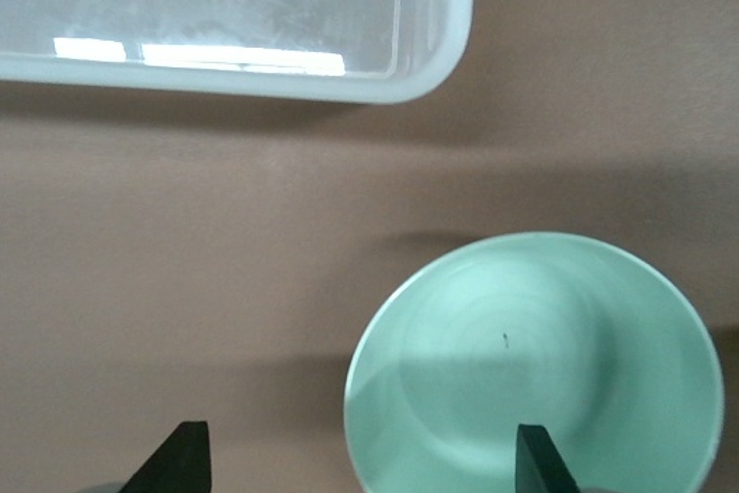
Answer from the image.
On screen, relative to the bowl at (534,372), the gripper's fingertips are lower.
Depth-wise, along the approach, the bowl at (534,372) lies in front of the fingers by 5.4 centimeters.
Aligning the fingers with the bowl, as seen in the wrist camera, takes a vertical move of 1.0 centimeters up.
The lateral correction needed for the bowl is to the right.
